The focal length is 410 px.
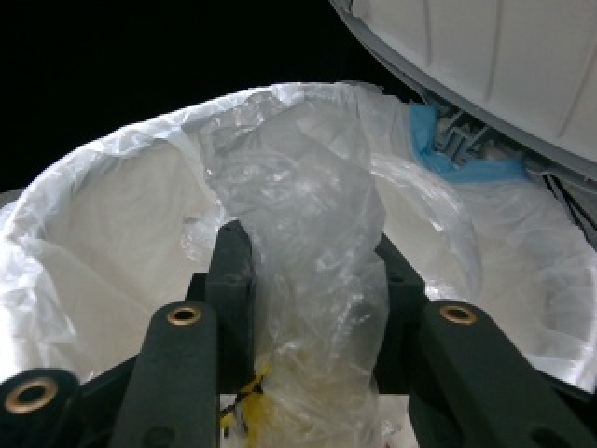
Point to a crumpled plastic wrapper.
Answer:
(314, 280)

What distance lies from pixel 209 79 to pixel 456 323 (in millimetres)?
1018

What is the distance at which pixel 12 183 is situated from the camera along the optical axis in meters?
1.00

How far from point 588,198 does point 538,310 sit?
1.70 meters

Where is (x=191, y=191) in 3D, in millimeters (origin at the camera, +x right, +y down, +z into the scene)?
(-61, -19, 226)

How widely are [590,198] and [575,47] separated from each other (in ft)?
5.66

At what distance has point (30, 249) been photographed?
0.13m

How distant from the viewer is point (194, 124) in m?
0.20

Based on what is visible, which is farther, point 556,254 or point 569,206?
point 569,206

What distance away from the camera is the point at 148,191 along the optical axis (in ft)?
0.67

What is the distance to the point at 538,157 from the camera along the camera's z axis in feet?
0.60

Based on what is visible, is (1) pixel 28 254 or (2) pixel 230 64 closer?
(1) pixel 28 254

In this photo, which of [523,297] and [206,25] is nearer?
[523,297]

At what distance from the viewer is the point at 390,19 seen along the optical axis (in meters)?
0.19

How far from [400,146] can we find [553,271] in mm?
86

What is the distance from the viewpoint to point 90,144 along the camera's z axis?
17.0cm

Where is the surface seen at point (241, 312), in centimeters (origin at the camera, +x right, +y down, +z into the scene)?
(-1.1, 1.7, 7.9)

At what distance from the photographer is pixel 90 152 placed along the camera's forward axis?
168 mm
